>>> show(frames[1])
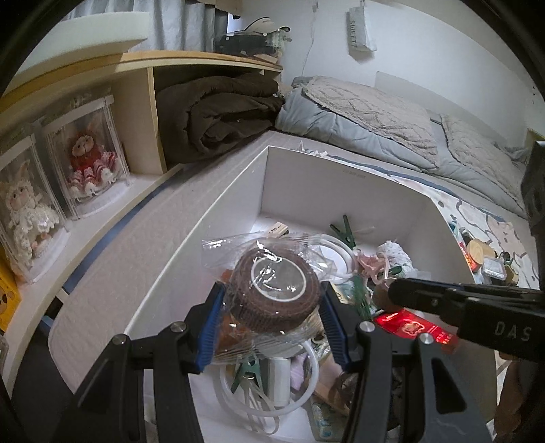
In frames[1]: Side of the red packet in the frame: right.
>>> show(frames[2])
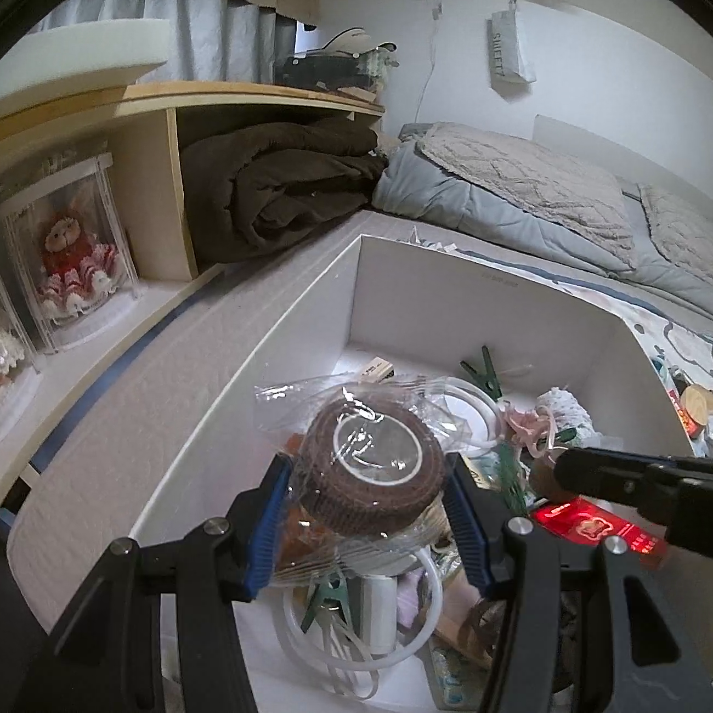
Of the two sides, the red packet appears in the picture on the right.
